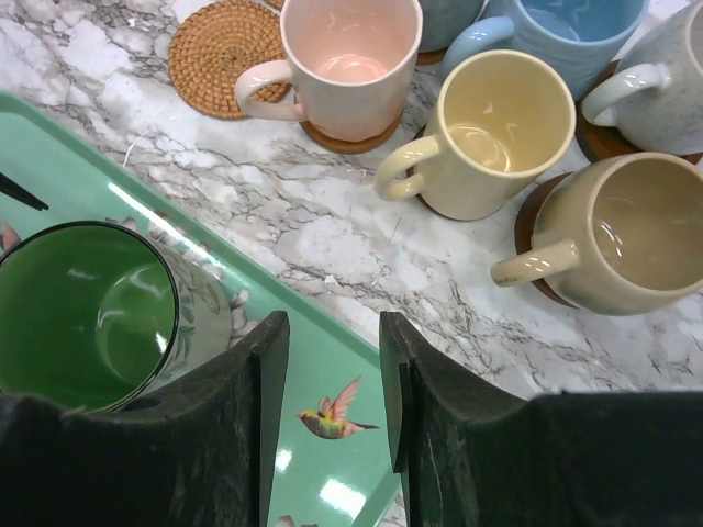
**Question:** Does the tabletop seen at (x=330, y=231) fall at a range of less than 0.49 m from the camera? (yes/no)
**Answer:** Yes.

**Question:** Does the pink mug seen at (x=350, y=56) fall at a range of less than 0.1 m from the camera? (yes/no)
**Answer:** No.

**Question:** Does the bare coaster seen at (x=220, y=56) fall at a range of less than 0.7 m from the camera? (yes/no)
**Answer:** Yes.

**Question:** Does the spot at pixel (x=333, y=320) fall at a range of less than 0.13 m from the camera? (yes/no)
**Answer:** No.

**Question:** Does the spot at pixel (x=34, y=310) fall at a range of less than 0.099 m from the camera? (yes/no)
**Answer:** No.

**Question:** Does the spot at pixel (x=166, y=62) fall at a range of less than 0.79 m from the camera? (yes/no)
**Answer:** Yes.

